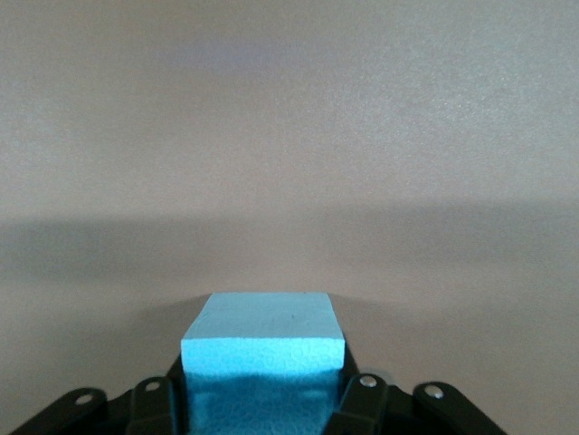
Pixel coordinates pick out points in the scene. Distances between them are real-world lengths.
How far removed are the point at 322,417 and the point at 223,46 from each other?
163 millimetres

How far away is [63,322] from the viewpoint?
180mm

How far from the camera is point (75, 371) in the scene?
18.4cm

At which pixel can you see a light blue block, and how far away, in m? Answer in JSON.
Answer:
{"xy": [262, 337], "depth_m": 0.123}

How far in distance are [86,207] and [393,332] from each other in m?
0.169

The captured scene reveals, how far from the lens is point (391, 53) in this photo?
0.541 feet

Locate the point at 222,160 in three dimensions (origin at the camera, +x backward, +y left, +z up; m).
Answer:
(-0.171, 0.034, 0.028)

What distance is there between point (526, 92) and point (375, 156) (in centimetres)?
7.9

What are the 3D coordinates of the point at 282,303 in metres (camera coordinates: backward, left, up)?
(-0.164, 0.004, -0.039)

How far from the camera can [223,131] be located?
169 mm

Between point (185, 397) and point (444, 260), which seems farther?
point (444, 260)

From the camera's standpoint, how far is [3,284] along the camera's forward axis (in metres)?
0.177

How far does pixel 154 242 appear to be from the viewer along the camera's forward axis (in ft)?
0.576

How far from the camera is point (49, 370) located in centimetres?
18.3

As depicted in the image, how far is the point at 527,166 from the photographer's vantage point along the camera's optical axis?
173 mm

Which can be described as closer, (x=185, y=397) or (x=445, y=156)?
(x=185, y=397)

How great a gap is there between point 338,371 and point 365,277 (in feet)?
0.207
